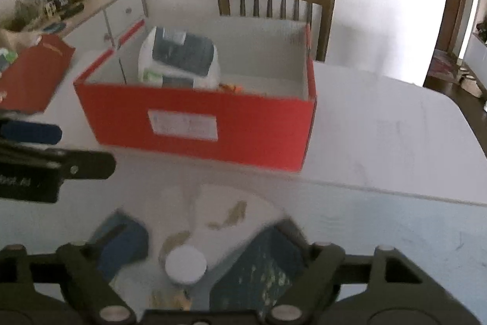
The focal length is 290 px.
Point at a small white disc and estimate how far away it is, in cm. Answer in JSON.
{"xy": [186, 263], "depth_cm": 26.0}
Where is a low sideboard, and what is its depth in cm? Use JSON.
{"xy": [99, 11], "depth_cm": 86.6}
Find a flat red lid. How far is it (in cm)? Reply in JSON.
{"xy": [32, 75], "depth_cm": 51.8}
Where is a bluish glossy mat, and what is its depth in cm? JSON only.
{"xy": [402, 238], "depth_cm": 25.8}
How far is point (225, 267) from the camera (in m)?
0.269
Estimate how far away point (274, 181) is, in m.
0.332
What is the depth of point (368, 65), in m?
1.073
